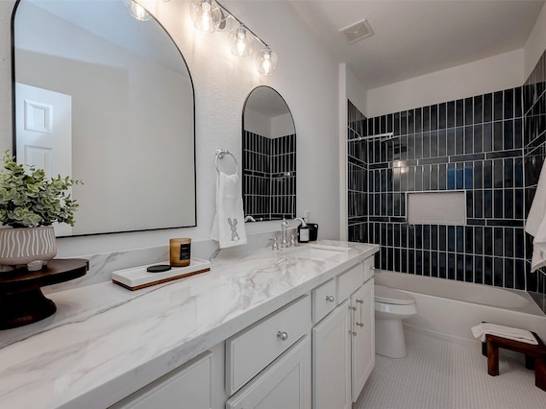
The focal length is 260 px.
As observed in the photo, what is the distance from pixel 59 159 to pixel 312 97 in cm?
187

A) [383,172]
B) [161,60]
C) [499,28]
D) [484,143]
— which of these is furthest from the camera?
[383,172]

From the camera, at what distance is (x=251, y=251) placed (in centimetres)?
151

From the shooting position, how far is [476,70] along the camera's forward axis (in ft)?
8.76

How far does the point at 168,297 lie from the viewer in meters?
0.75

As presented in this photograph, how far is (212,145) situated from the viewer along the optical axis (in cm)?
130

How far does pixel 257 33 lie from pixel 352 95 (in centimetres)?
159

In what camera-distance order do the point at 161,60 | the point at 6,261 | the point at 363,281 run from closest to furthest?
the point at 6,261
the point at 161,60
the point at 363,281

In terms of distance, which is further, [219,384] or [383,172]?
[383,172]

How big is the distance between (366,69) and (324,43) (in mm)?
711

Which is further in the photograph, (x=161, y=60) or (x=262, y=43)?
(x=262, y=43)

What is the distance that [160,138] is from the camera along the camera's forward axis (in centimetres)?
108

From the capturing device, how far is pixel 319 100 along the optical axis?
89.9 inches

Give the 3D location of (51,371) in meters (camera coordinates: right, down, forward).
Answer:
(-0.35, 0.26, 0.41)

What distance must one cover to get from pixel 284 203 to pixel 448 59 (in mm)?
2368

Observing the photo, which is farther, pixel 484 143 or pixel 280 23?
pixel 484 143

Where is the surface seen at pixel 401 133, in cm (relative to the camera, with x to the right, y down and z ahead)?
(150, -83, 305)

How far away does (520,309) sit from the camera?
2.08m

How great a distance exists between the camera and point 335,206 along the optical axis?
8.17ft

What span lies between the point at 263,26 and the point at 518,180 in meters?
2.65

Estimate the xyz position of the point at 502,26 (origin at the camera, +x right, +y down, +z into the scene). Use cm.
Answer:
(188, -146, 215)

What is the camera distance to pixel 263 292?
807 millimetres

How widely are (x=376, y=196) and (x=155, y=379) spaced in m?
3.14
